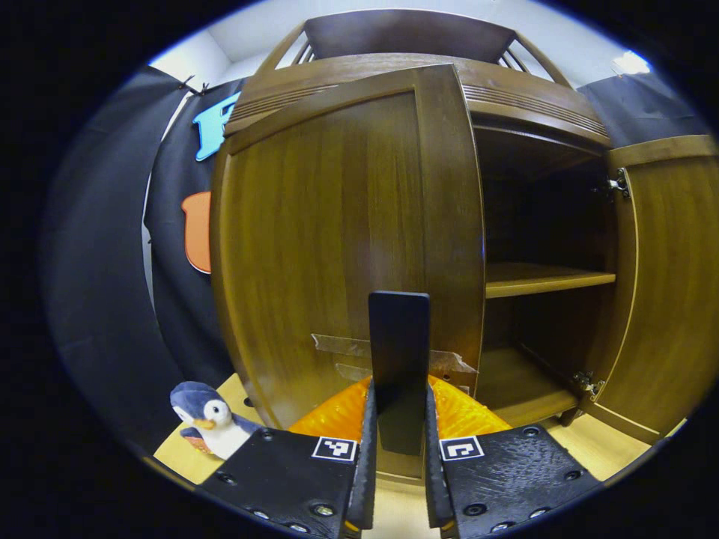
1. Say which is more distant from the camera: point (374, 96) or point (404, 371). Use a full sentence.
Of point (374, 96) and point (404, 371), the camera is farther from point (374, 96).
2. Say which is more distant from the camera: the flat dark handle located at (398, 352) or point (520, 349). Use a full sentence.
Of the flat dark handle located at (398, 352) and point (520, 349), the camera is farther from point (520, 349).
3. Say which is more distant from the camera: point (366, 153) or point (586, 355). Use a full sentence.
Of point (366, 153) and point (586, 355), the camera is farther from point (586, 355).
4. Say which is more distant from the camera: point (305, 405) or point (354, 364). Use a full sentence.
Of point (305, 405) and point (354, 364), the camera is farther from point (305, 405).
